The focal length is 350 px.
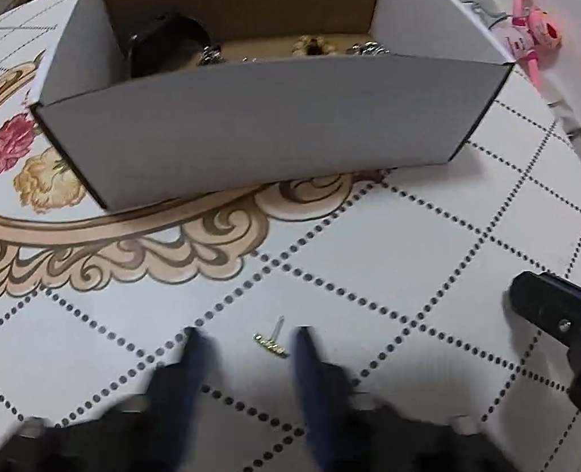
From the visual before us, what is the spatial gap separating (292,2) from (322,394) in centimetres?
20.7

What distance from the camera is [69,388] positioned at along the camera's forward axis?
11.0 centimetres

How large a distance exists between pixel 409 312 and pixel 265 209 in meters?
0.075

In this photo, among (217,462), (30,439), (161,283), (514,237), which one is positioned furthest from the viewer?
(514,237)

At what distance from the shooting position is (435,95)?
0.389 feet

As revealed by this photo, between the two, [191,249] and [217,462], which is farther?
[191,249]

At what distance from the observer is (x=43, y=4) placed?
0.230m

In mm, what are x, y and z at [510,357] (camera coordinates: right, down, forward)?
(104, 54, 131)

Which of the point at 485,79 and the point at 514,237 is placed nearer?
the point at 485,79

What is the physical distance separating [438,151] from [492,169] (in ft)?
0.150

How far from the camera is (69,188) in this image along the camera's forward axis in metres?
0.146

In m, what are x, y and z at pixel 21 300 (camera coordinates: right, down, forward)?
(-0.120, 0.029, 0.121)

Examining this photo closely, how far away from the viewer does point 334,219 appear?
151 millimetres

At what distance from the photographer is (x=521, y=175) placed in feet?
0.572

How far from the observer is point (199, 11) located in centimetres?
16.9

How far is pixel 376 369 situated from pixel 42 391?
0.452 feet

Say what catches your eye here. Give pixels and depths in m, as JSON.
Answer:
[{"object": "white cardboard box", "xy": [260, 127], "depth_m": 0.119}]

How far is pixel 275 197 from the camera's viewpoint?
152 mm
